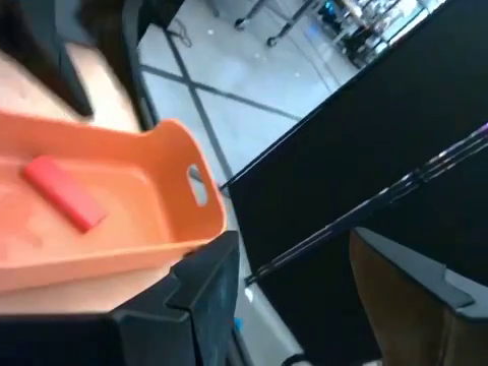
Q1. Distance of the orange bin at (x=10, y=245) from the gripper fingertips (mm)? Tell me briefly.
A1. The orange bin at (x=10, y=245) is located 247 mm from the end effector's fingertips.

